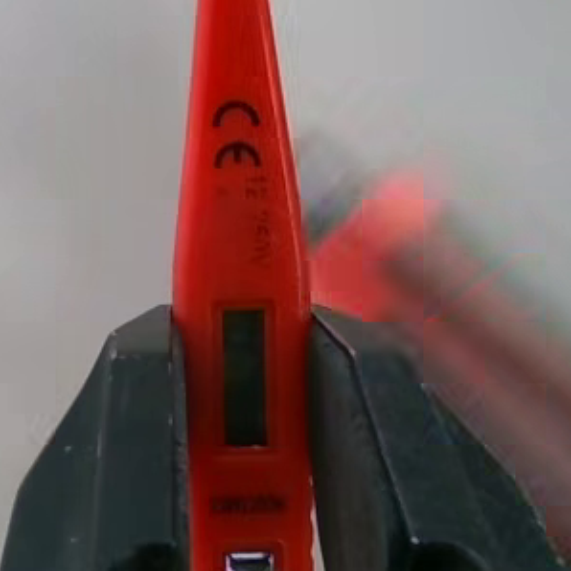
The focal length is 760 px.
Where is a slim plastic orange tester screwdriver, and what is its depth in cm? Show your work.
Position in the image: (240, 313)
Edge pixels: (174, 275), (305, 273)
Size in pixels = sqrt((305 - 174)**2 + (275 - 273)**2) = 131 px
Real size ~ 1.5 cm
Depth = focal length * real size / size in pixels = 760 * 1.5 / 131 = 8.7 cm
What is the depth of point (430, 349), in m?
0.140
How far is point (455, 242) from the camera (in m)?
0.151
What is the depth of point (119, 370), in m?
0.080
